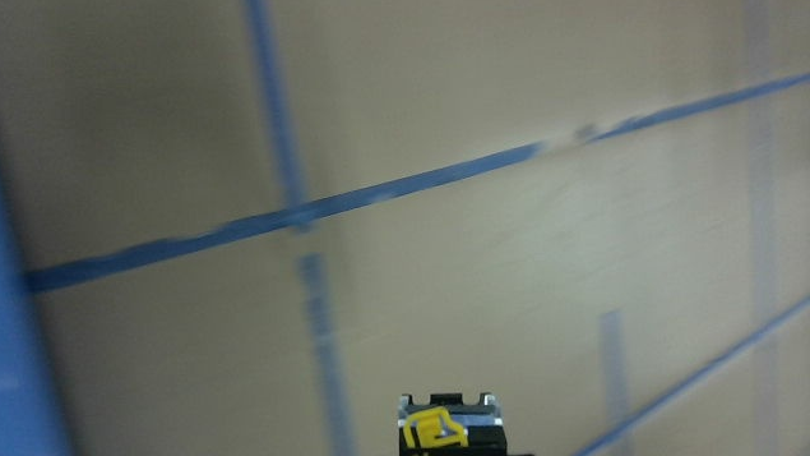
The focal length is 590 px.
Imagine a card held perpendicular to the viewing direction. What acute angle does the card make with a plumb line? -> Approx. 55°.
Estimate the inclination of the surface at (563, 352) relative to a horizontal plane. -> Approx. 0°.
